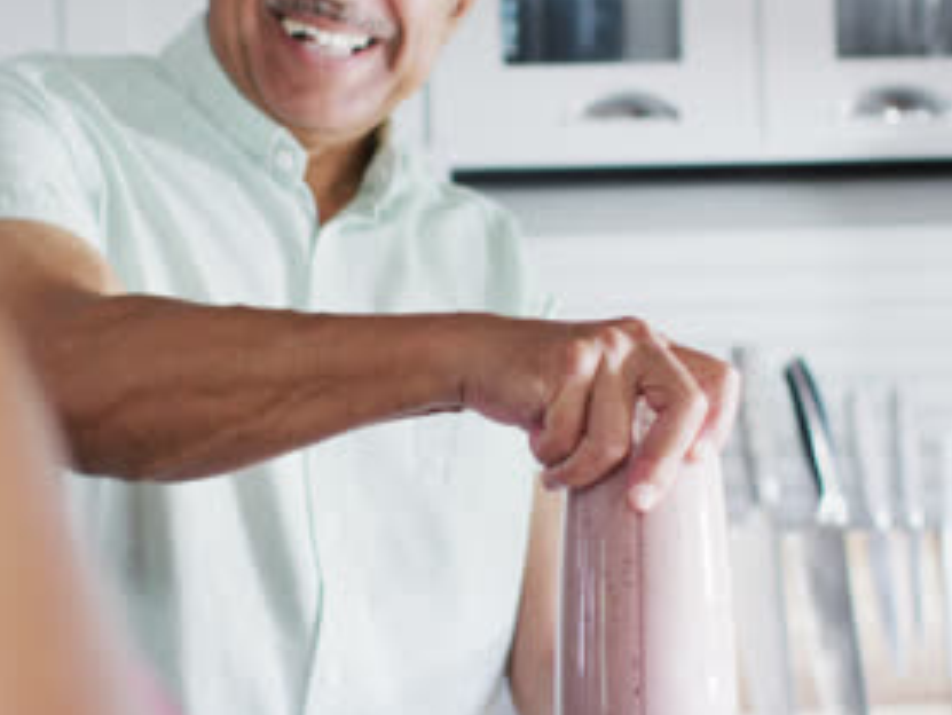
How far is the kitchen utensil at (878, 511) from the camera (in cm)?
225.0
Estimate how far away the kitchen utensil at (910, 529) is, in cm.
228.5
